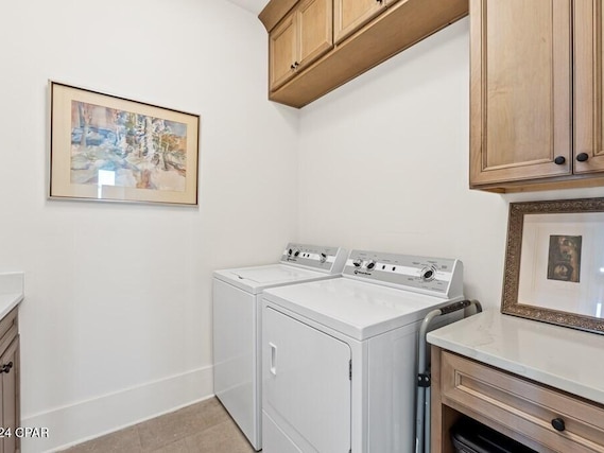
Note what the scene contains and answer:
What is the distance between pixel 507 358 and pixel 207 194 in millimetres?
1932

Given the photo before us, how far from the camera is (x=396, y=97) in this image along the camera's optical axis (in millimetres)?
1845

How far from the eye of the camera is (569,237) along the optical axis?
1171 millimetres

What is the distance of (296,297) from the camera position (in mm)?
1425

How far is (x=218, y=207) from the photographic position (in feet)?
7.34

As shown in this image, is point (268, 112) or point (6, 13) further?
point (268, 112)

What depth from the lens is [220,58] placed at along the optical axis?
88.0 inches

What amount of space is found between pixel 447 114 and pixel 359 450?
158 centimetres

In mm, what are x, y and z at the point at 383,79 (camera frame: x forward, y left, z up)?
(1920, -522, 939)

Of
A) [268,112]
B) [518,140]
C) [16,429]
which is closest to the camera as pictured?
[518,140]

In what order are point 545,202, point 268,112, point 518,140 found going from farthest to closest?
point 268,112, point 545,202, point 518,140

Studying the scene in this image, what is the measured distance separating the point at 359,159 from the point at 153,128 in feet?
4.46

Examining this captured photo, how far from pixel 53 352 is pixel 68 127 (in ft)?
4.08

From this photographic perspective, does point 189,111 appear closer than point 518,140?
No

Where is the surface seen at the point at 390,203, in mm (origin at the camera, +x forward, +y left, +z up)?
(1892, -555, 146)

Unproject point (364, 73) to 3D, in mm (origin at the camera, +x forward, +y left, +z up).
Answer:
(2048, -427, 1035)

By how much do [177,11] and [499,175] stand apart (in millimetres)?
2219

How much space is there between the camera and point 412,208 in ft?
5.79

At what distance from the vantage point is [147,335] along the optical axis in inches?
77.8

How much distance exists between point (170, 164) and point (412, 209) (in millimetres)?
1564

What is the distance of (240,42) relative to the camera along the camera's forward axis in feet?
7.63

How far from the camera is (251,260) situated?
239cm

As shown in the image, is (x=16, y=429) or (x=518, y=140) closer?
(x=518, y=140)
